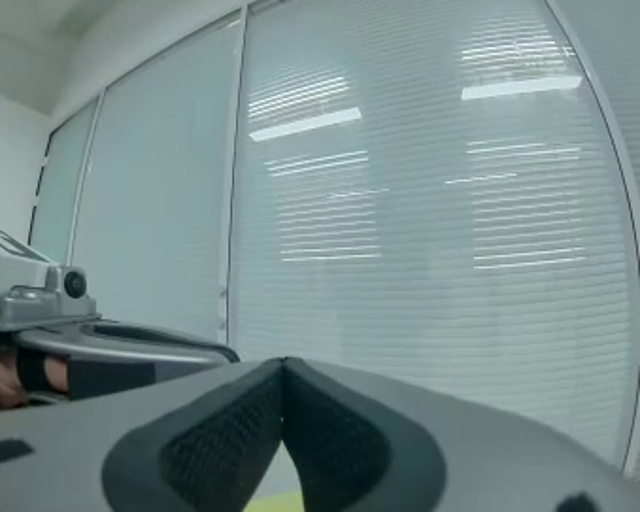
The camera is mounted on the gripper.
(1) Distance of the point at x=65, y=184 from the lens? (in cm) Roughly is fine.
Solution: 138
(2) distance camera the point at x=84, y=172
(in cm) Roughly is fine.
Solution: 127
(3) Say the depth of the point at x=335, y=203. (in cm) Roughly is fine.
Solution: 79
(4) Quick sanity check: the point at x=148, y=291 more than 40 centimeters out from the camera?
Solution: Yes
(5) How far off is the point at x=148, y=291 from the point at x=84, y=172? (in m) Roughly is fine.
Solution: 0.98
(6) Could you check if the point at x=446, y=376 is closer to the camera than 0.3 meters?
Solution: No
